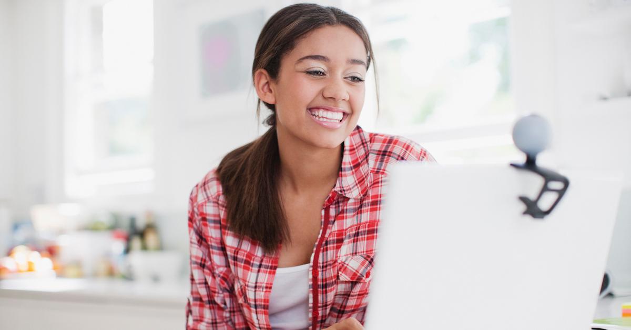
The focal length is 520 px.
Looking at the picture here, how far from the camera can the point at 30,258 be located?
120 inches

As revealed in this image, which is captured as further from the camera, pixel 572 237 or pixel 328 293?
pixel 328 293

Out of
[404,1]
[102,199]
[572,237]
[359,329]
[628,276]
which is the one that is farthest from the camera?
[102,199]

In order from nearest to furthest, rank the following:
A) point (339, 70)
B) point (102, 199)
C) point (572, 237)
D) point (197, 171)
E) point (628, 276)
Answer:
point (572, 237) → point (339, 70) → point (628, 276) → point (197, 171) → point (102, 199)

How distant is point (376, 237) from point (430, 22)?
4.28ft

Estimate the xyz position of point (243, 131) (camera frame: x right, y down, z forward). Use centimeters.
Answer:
(-35, -16, 250)

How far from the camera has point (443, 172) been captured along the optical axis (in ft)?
1.52

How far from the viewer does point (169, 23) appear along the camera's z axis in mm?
2807

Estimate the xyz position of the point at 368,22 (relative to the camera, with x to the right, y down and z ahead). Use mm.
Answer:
(234, -630, 2279)

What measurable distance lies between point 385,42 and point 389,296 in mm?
2010

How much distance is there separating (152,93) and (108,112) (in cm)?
79

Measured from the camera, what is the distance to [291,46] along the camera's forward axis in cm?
120

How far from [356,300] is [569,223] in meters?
0.78

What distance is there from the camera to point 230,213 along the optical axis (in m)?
1.33

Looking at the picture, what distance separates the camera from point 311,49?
1.16m

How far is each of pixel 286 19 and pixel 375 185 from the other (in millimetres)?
446

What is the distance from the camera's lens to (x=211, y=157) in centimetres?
262

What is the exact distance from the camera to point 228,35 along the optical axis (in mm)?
2570

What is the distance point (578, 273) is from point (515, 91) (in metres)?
1.39

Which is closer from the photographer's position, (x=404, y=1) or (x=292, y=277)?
(x=292, y=277)

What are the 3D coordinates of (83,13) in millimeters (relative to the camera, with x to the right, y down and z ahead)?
(-1557, -1016, 3459)

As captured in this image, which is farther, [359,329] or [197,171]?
[197,171]

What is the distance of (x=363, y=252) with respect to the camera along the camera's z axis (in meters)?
1.17
